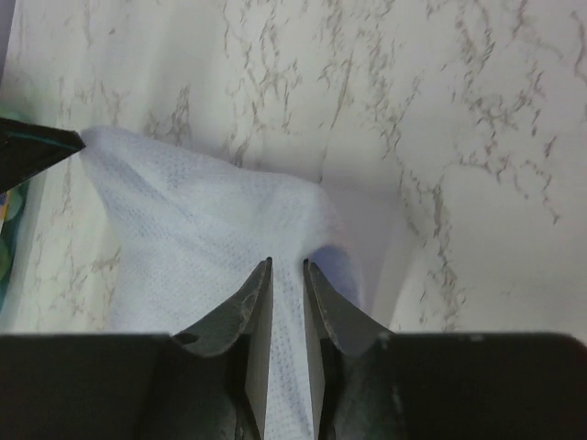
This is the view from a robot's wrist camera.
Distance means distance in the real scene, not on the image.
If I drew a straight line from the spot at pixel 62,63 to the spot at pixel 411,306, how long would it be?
48.6 centimeters
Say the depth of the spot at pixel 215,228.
26.3 centimeters
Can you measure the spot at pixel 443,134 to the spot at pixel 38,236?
47.7 centimeters
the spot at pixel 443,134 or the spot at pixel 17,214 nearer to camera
the spot at pixel 443,134
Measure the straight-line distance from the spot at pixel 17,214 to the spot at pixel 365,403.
56.5 centimeters
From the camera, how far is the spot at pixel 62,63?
43.6 centimeters
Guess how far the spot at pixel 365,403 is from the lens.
4.2 centimeters
